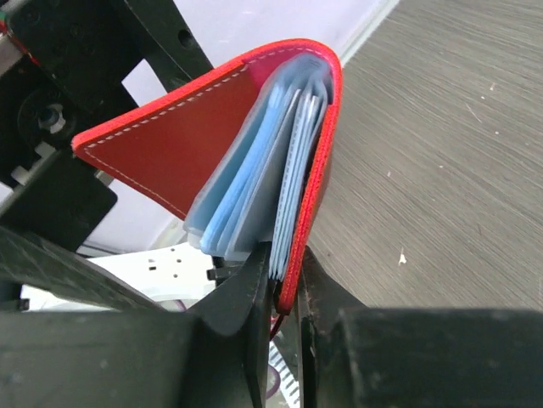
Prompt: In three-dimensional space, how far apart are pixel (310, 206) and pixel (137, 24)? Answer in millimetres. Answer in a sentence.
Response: The Euclidean distance from pixel (310, 206) to pixel (137, 24) measures 121 mm.

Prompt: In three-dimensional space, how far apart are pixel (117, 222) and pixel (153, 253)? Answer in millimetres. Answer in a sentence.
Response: The Euclidean distance from pixel (117, 222) to pixel (153, 253) measures 338 mm.

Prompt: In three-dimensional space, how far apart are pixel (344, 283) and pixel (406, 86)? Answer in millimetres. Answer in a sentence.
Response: The Euclidean distance from pixel (344, 283) to pixel (406, 86) measures 300 mm.

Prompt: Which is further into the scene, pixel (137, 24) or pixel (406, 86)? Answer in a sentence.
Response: Out of pixel (137, 24) and pixel (406, 86), the one further from the camera is pixel (406, 86).

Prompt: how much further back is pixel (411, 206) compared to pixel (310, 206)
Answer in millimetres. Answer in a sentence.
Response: Behind pixel (310, 206), at a greater camera distance, sits pixel (411, 206), by 363 mm.

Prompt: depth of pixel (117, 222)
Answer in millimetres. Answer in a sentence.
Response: The image puts pixel (117, 222) at a depth of 728 mm.

